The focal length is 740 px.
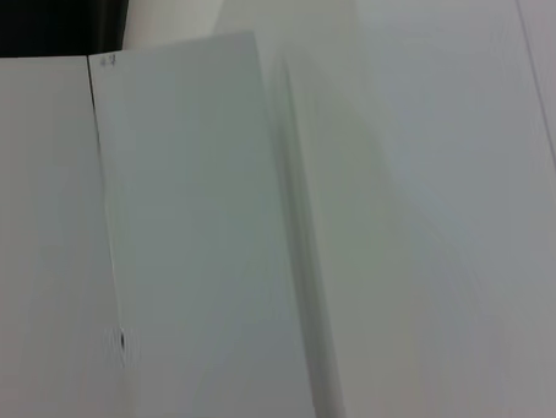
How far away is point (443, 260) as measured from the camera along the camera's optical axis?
0.973 metres

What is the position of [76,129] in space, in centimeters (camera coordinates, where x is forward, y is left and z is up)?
(147.0, 39.8, 15.7)

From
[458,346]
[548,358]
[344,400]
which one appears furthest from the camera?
[344,400]

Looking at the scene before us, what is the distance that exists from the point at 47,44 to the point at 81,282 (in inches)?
98.59

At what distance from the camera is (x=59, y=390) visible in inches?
53.43

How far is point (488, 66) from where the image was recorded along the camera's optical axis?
0.853 meters

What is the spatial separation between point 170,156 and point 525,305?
833mm

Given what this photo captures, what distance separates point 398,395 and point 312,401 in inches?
11.51

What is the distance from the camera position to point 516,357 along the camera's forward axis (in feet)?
2.777

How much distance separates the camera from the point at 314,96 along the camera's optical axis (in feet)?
4.394

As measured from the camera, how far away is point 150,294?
1409 millimetres

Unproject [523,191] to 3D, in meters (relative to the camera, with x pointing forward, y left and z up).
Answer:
(0.812, -0.265, 0.018)

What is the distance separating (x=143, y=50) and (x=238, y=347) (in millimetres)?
627

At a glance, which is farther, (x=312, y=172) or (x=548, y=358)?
(x=312, y=172)

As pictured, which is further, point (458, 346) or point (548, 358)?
point (458, 346)

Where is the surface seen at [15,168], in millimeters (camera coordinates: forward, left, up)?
(1437, 508, 78)

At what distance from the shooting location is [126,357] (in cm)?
138.3

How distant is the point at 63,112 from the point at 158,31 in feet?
3.753

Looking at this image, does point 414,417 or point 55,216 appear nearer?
point 414,417

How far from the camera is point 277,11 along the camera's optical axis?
147.1 cm

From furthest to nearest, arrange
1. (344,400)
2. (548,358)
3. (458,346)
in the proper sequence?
(344,400), (458,346), (548,358)

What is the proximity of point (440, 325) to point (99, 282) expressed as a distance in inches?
27.33

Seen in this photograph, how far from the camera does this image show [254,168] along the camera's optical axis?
1.463 m
